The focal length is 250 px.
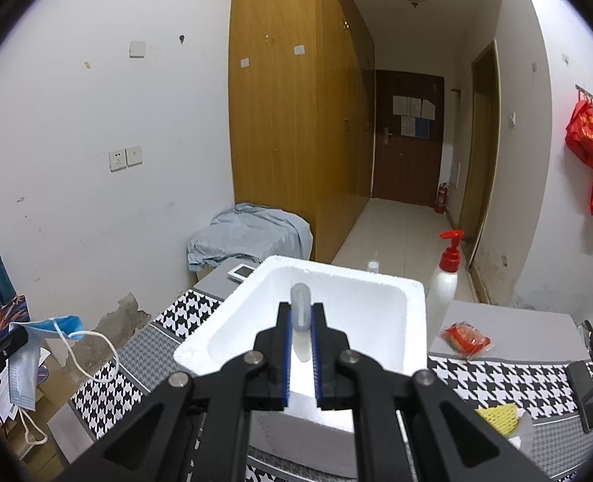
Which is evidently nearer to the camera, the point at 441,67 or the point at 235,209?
the point at 235,209

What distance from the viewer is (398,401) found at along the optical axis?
61 mm

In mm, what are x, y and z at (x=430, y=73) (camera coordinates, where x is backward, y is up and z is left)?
(-2521, 2439, -1918)

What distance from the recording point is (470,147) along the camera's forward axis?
78.87 inches

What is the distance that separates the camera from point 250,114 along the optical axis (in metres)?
1.33

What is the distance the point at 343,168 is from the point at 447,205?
6.806ft

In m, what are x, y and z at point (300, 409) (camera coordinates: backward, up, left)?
(-0.119, -0.099, -0.002)

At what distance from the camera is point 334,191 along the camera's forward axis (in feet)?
5.70

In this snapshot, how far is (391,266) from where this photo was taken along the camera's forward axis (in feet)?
6.40

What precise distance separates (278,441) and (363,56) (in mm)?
2987

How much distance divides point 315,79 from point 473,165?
1.99 m

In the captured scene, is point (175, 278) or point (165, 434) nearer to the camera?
point (165, 434)

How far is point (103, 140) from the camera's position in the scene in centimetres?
70.8

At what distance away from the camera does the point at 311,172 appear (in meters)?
1.34

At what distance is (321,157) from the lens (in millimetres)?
1375

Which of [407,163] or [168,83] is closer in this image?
[168,83]

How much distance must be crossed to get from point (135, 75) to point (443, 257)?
1.27 metres
